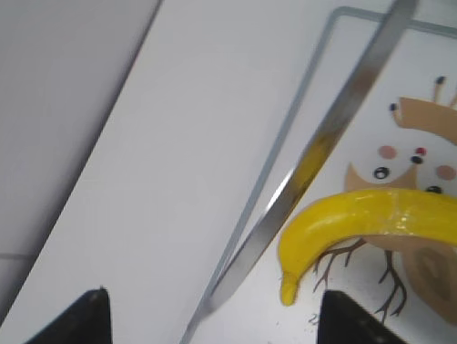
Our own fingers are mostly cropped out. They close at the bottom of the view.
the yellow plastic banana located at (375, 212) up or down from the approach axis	Down.
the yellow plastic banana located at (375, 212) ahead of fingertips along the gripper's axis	194 mm.
